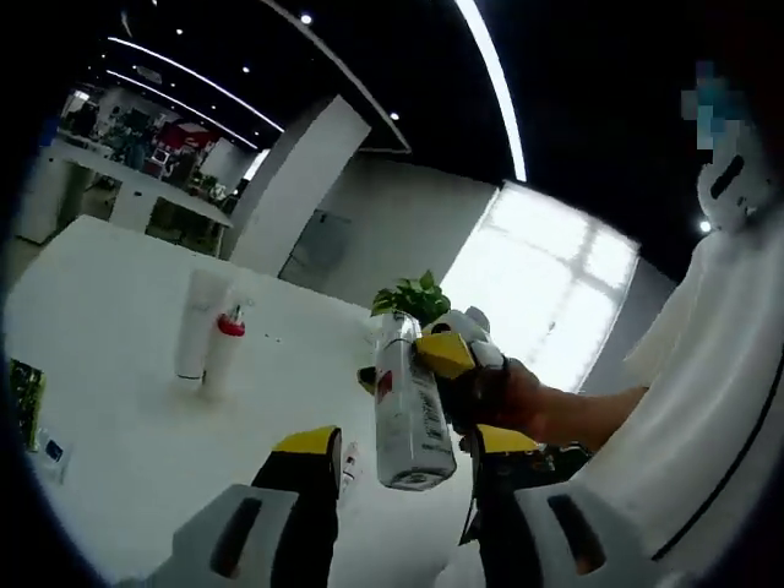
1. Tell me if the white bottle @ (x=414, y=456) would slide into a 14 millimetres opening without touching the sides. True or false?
False
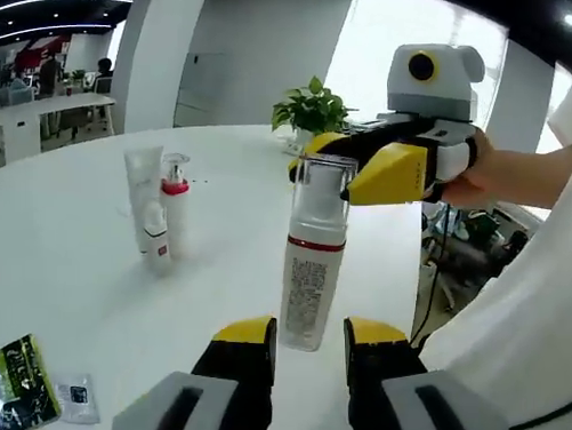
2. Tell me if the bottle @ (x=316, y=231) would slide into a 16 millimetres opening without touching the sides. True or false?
False
